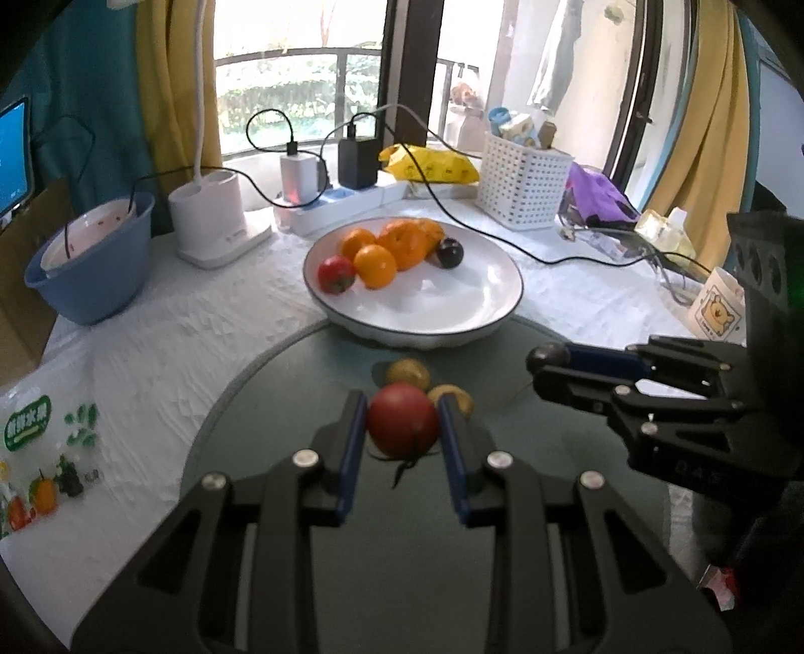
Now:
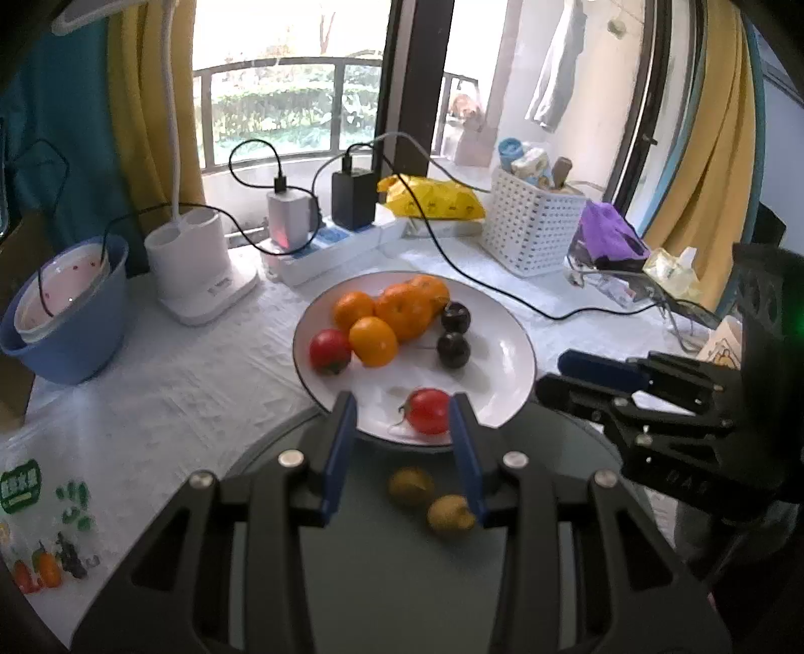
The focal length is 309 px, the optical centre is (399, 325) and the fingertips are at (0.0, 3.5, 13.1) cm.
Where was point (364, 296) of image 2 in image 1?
[366, 231]
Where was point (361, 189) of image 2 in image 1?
[364, 153]
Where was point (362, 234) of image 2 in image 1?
[365, 192]
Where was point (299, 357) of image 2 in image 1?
[309, 277]
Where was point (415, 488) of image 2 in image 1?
[413, 376]
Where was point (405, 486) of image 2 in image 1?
[403, 373]
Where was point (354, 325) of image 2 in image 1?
[357, 252]
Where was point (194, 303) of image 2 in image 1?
[212, 249]
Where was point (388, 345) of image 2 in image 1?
[388, 265]
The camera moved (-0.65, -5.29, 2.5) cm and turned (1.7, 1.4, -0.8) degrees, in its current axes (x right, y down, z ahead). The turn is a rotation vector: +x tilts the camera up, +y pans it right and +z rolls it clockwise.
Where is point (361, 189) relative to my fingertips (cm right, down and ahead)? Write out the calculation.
In image 1: (364, 153)
Lens distortion: too large to triangulate
Depth ≈ 31.4 cm
Right of the camera ≈ -4.3 cm
Down from the camera ≈ -15.0 cm
Offset = (right, down, depth) - fingertips = (-4.3, -15.0, 31.4) - (0.0, 3.5, 13.1) = (-4.3, -18.5, 18.3) cm
Is that point where the fingertips would close? no
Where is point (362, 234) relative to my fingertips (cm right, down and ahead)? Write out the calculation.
In image 1: (365, 192)
Lens distortion: too large to triangulate
Depth ≈ 34.3 cm
Right of the camera ≈ -4.3 cm
Down from the camera ≈ -10.5 cm
Offset = (right, down, depth) - fingertips = (-4.3, -10.5, 34.3) - (0.0, 3.5, 13.1) = (-4.3, -14.0, 21.2) cm
Is that point where the fingertips would close? no
